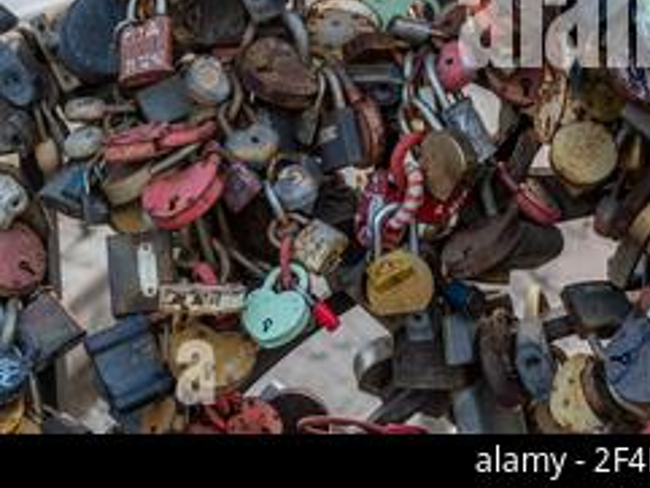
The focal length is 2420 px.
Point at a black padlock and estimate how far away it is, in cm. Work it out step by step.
Position in the image: (128, 365)
Opposite edges: (114, 324), (144, 405)
Apparent span = sqrt((144 - 114)^2 + (405 - 324)^2) = 86 px
Actual span ≈ 6.3 cm
Distance = focal length * actual span / apparent span = 2420 * 6.3 / 86 = 177.3 cm
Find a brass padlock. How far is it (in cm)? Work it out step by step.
Position in the image: (397, 273)
Opposite edges: (389, 208), (400, 314)
Apparent span = sqrt((400 - 389)^2 + (314 - 208)^2) = 107 px
Actual span ≈ 7.6 cm
Distance = focal length * actual span / apparent span = 2420 * 7.6 / 107 = 171.9 cm
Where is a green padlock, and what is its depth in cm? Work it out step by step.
Position in the image: (279, 311)
Opposite edges: (257, 343), (303, 268)
Apparent span = sqrt((303 - 257)^2 + (343 - 268)^2) = 88 px
Actual span ≈ 6.3 cm
Distance = focal length * actual span / apparent span = 2420 * 6.3 / 88 = 173.2 cm
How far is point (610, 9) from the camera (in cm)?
163.9
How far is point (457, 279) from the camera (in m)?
1.798
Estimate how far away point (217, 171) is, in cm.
173.0
